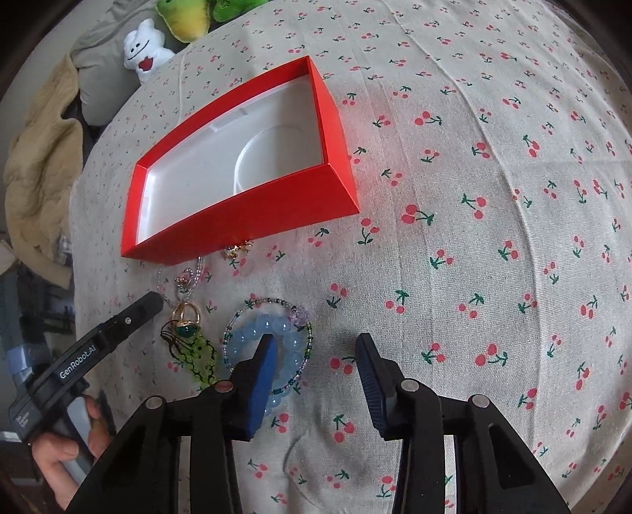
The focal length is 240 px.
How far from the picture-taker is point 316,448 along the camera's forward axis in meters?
0.121

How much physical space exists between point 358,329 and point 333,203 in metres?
0.067

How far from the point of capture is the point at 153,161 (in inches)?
6.36

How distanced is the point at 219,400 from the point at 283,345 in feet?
0.241

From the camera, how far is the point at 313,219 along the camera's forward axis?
13.9cm

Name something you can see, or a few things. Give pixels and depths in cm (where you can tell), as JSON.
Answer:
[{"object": "blue bead bracelet", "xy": [292, 339]}, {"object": "green bead charm", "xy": [199, 356], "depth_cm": 16.7}, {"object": "white plush", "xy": [144, 45]}, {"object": "cloth", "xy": [493, 197], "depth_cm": 10.6}]

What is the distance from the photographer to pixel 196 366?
16.7 centimetres

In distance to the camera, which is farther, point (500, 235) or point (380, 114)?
point (380, 114)

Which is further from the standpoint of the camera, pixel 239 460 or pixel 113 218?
pixel 113 218

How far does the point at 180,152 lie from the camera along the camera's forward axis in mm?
155

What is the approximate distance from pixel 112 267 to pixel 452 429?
366mm

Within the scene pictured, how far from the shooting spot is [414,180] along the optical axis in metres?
0.126

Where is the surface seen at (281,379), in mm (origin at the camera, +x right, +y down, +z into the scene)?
(-22, 62, 139)

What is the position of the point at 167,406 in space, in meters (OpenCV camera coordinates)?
(-0.052, 0.045, 0.064)

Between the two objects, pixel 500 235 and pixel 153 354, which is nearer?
pixel 500 235

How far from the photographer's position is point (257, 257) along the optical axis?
15.8cm

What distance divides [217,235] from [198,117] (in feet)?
0.306

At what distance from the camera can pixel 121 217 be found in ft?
0.810
